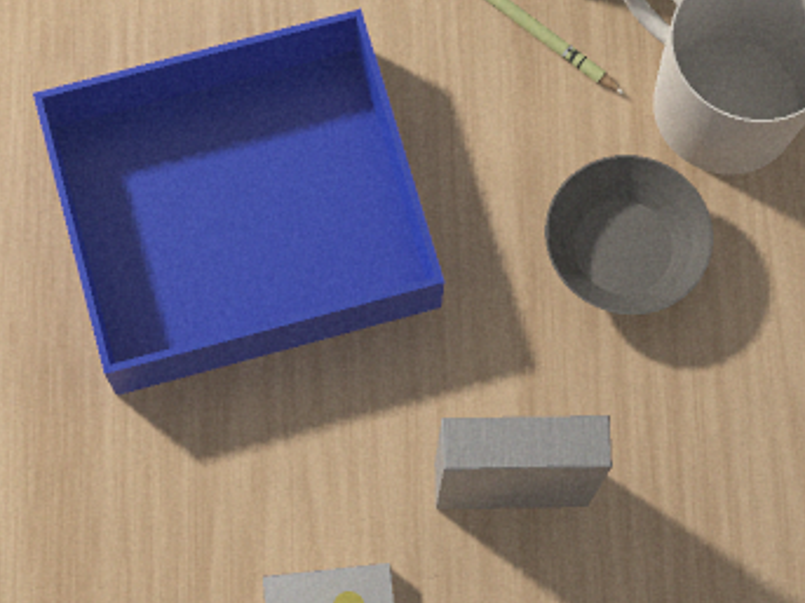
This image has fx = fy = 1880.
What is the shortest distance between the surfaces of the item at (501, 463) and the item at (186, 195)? 8.0 centimetres
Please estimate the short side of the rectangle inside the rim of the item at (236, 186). 15.0 centimetres
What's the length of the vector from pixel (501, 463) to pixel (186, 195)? 25.4 centimetres
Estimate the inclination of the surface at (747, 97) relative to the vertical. 90°
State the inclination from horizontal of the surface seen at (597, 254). 0°
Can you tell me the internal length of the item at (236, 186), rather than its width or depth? 17.1 centimetres
